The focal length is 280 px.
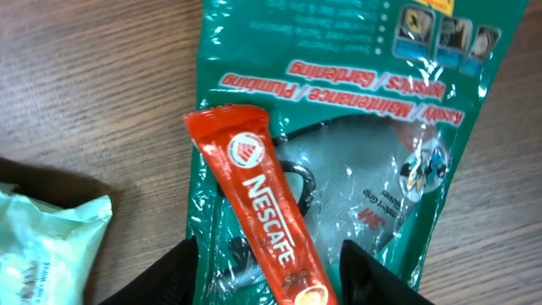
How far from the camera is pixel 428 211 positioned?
0.130m

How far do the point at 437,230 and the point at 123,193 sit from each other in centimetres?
17.6

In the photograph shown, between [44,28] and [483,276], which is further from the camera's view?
[483,276]

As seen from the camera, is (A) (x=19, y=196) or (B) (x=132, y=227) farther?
(B) (x=132, y=227)

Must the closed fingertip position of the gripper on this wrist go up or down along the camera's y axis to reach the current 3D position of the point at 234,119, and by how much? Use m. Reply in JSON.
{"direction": "up", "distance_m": 0.048}

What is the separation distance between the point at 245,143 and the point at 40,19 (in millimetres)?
104

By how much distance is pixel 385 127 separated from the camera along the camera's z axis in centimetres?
11.8

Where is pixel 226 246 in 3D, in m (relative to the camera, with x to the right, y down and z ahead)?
(-0.019, 0.043, 0.123)

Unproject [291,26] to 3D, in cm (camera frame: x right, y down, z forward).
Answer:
(0.9, -5.0, 10.9)

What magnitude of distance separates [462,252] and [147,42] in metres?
0.210

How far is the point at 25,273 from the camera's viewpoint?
11.4 cm

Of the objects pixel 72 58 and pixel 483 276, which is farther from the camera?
pixel 483 276

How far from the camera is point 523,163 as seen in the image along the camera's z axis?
0.155m

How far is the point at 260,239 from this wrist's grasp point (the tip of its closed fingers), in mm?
22

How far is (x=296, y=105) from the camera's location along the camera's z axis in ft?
0.375

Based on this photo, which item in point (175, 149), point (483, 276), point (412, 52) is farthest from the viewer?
point (483, 276)

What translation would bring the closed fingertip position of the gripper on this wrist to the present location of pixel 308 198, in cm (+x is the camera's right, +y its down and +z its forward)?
(1.8, -1.4, 2.9)

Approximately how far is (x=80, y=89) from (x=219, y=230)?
0.091 metres

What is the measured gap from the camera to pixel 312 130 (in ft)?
0.386

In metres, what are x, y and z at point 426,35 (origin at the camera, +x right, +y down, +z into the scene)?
(0.064, -0.047, 0.110)

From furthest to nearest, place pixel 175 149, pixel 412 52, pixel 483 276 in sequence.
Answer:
pixel 483 276 → pixel 175 149 → pixel 412 52

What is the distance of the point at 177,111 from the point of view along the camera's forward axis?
13.1cm

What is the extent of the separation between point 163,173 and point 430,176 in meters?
0.127

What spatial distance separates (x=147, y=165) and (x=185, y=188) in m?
0.021

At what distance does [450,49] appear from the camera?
0.113 metres

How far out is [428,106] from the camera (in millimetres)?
117

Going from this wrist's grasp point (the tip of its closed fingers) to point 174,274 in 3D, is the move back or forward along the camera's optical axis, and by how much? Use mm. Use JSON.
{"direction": "back", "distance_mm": 22}
